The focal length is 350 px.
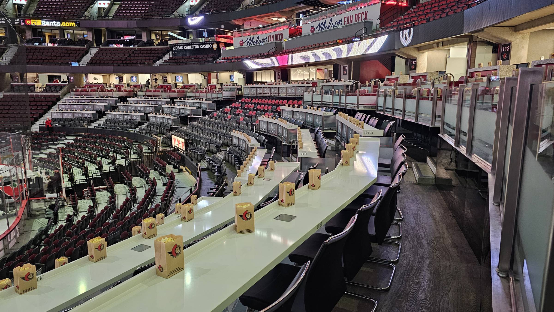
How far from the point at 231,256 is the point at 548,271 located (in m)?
1.59

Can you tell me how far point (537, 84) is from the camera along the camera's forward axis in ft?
5.61

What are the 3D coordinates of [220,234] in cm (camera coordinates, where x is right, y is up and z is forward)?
(-40, -56, 248)

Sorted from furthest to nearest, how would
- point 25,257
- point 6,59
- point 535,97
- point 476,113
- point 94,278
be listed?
point 6,59 > point 25,257 > point 476,113 > point 94,278 > point 535,97

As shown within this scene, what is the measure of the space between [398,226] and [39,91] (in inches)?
1407

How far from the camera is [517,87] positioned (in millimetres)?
2104

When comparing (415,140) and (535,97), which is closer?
(535,97)

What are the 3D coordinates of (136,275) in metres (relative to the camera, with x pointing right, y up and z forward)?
(-0.80, -0.67, 1.98)

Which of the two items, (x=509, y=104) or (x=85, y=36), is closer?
(x=509, y=104)

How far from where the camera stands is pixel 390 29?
1753cm

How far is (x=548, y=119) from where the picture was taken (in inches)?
51.7

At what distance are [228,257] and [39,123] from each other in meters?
30.0

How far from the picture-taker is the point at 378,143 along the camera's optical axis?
6152 millimetres

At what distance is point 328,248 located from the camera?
2029mm

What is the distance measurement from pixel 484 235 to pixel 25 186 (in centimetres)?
1237

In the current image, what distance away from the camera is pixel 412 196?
5492mm

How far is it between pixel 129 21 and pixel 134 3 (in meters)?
3.67

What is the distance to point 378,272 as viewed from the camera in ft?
11.0

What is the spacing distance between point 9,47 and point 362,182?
45.9ft

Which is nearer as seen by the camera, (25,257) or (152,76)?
(25,257)

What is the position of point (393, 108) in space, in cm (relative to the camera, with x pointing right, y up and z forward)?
(333, 134, 999)

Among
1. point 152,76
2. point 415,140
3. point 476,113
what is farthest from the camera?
point 152,76

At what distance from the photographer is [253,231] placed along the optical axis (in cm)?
256
